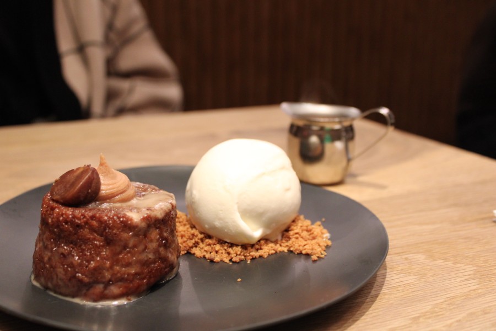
Query: Find the depth of the sticky toffee pudding cake near (104, 236).
Result: The distance between the lens and the sticky toffee pudding cake near (104, 236) is 0.36 metres.
Query: Find the depth of the scoop of vanilla ice cream near (243, 192).
Result: The distance between the lens and the scoop of vanilla ice cream near (243, 192) is 0.41 metres.
Query: Find the depth of the silver creamer jug near (325, 139).
Result: The distance between the lens and the silver creamer jug near (325, 139) is 0.51 metres.
Query: Find the depth of the piped cream swirl near (113, 184).
Result: The distance between the lens and the piped cream swirl near (113, 184) is 0.37 metres.
Query: Find the depth of the spot at (410, 199).
Result: The distance between the lens and the spot at (410, 199) is 0.50 metres.
Query: Find the depth of the jug handle near (386, 132).
Result: The distance between the lens and the jug handle near (386, 132) is 0.54 metres.
Query: What distance is there between the silver creamer jug near (325, 139) and the sticky toffee pudding cake near (104, 236)?
Result: The direct distance between the silver creamer jug near (325, 139) and the sticky toffee pudding cake near (104, 236) works out to 0.20 metres.
Query: Tell me the distance from the camera to the crumble crumb near (260, 249).
Result: From where the picture was taken, the crumble crumb near (260, 249) is about 0.41 metres away.
